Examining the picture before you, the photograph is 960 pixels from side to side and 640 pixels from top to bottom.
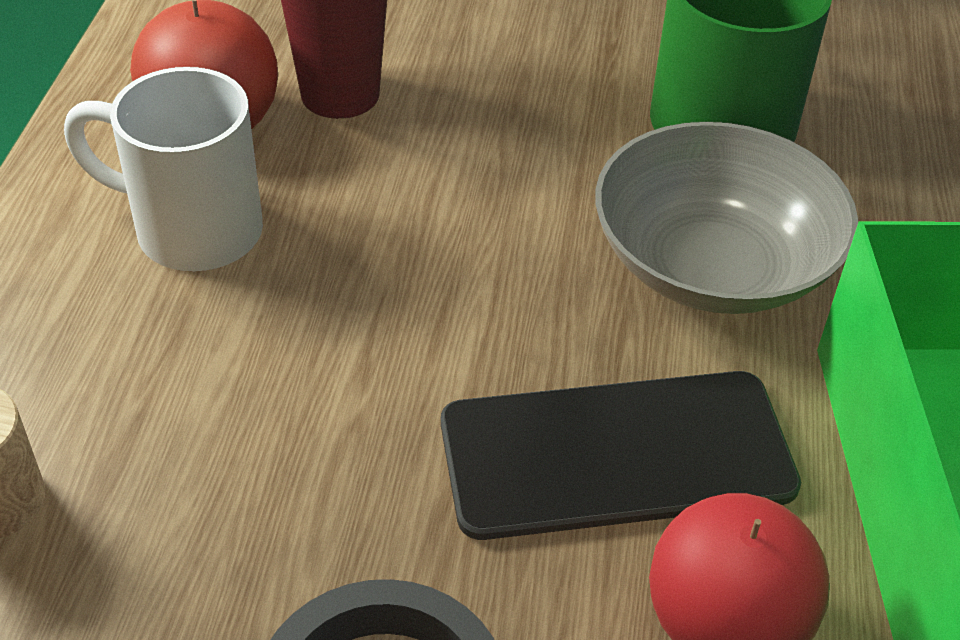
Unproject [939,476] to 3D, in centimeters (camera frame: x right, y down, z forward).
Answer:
(17.6, 6.0, 50.7)

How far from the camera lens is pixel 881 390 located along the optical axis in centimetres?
57.2

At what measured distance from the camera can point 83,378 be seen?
0.642 metres

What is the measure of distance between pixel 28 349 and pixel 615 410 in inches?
11.41

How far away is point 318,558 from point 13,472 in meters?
0.134

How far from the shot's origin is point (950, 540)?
1.627 feet

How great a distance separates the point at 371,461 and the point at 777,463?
7.37 inches

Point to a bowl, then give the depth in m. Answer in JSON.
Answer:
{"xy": [725, 216], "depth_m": 0.727}

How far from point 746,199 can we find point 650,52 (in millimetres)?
155

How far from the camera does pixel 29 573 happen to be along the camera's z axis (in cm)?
56.7

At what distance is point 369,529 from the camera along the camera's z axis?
58.7cm

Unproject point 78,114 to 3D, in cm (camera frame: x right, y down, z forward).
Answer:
(-20.5, -10.5, 67.5)

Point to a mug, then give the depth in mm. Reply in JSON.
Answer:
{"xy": [180, 185], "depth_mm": 650}

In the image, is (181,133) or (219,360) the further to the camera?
(181,133)

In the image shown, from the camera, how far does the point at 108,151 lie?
757 mm

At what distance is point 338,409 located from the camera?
0.633m

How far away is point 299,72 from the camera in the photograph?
768mm

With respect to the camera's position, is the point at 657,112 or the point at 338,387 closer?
the point at 338,387

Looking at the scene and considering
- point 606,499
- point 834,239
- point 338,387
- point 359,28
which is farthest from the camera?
point 359,28
